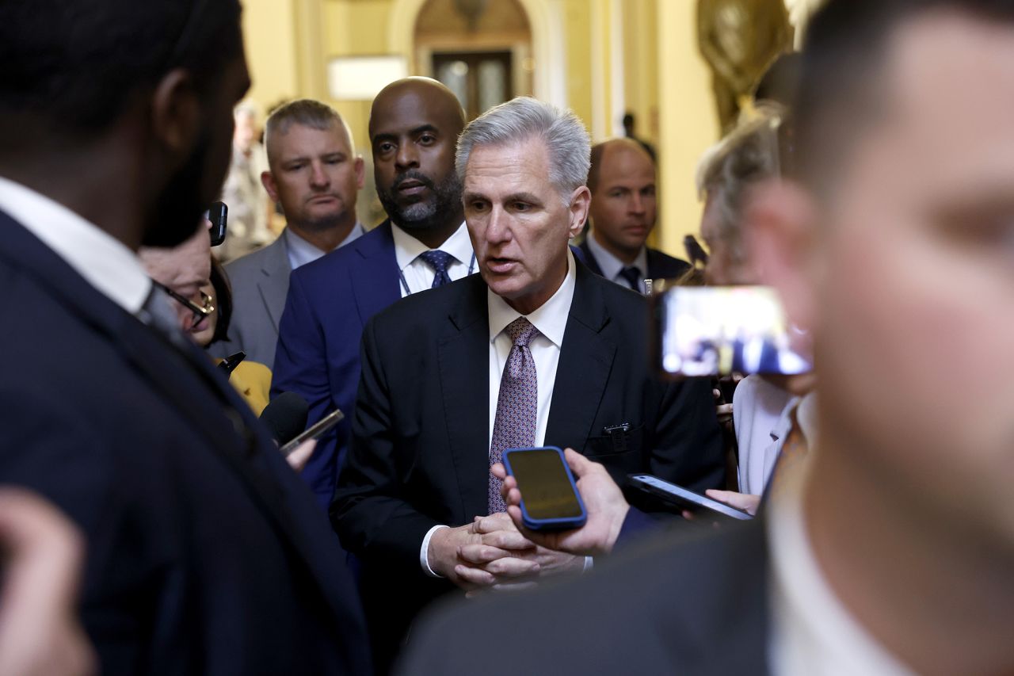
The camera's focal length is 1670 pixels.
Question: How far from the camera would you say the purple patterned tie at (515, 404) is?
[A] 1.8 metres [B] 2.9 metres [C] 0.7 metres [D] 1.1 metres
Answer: [B]

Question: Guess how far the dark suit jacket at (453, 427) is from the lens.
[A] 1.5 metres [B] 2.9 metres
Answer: [B]

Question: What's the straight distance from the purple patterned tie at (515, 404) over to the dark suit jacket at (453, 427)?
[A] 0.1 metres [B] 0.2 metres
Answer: [A]

